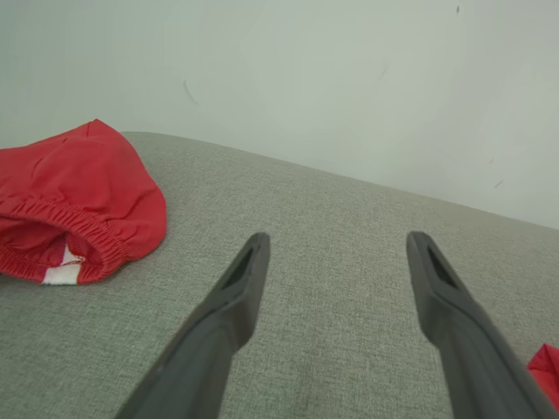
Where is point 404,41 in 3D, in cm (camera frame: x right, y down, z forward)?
(18.2, -24.9, 48.8)

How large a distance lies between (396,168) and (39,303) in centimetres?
51.1

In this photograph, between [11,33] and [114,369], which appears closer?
[114,369]

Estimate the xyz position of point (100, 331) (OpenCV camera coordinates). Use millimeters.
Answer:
(-95, 66, 200)

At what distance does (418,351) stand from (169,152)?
1.081 feet

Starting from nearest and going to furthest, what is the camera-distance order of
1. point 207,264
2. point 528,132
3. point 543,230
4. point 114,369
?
point 114,369 < point 207,264 < point 543,230 < point 528,132

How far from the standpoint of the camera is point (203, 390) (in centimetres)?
6.7

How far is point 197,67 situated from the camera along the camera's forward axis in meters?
0.57

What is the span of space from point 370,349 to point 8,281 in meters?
0.22

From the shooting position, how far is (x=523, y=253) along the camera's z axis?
1.068 ft

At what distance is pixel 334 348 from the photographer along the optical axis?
0.20m

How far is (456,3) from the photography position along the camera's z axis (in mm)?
454

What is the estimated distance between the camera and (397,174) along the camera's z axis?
58.4cm

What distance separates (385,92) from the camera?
0.53 metres

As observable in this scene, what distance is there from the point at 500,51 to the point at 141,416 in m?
0.60

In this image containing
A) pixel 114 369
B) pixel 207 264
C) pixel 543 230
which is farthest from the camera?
pixel 543 230

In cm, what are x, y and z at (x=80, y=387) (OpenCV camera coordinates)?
(-9.4, 8.5, 17.7)

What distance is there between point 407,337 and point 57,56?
2.242 ft

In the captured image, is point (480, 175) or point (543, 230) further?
point (480, 175)

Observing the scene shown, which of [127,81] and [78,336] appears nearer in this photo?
[78,336]

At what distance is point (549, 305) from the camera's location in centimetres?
25.3

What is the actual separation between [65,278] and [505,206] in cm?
63.7

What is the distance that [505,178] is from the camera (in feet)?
1.81
